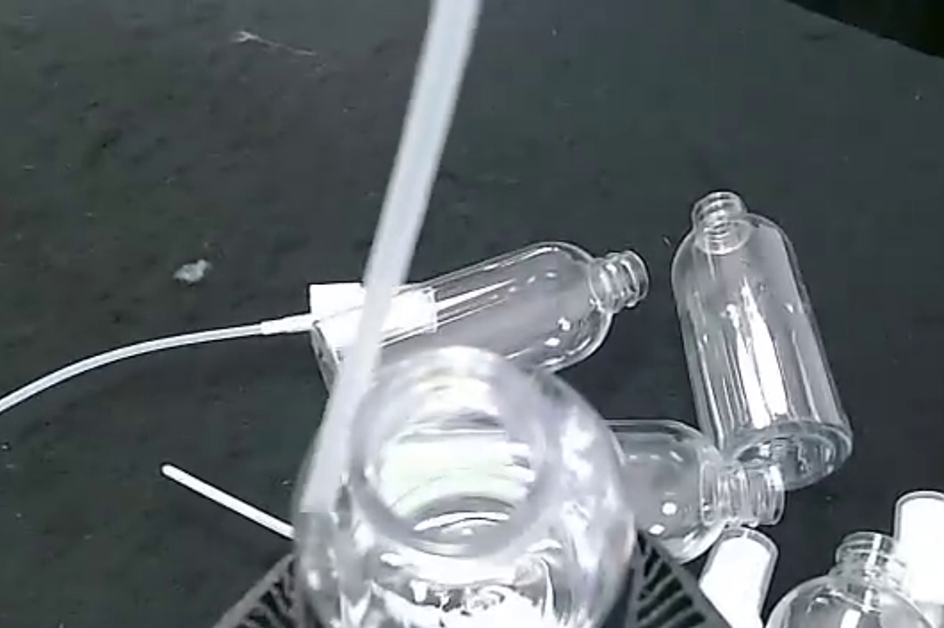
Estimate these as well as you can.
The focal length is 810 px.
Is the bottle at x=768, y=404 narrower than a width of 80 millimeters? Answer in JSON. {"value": true}
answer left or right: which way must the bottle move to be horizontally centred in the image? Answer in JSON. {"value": "left"}
